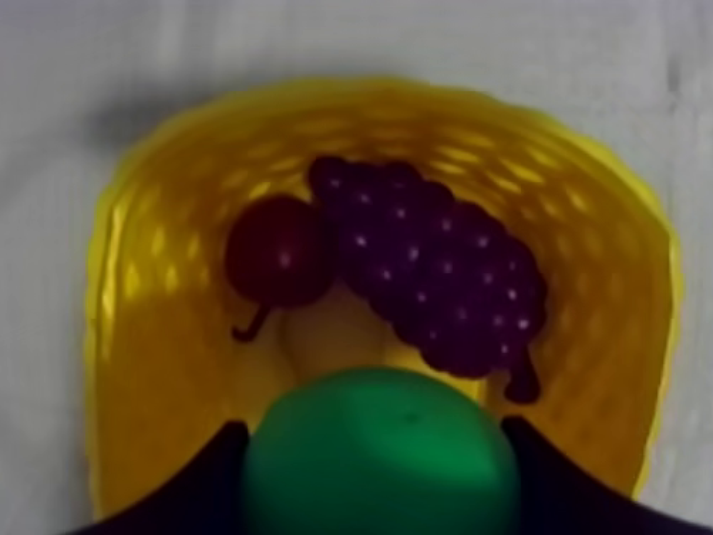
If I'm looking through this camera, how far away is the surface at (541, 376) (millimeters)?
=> Somewhere near 234 millimeters.
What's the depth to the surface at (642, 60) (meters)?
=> I'd say 0.243 meters.
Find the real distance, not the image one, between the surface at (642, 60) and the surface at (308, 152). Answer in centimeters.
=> My estimate is 17.9 centimeters.
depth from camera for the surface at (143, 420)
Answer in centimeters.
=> 21.1 centimeters from the camera.
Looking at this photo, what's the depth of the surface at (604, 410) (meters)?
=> I'd say 0.187 meters.
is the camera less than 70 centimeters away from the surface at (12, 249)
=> yes
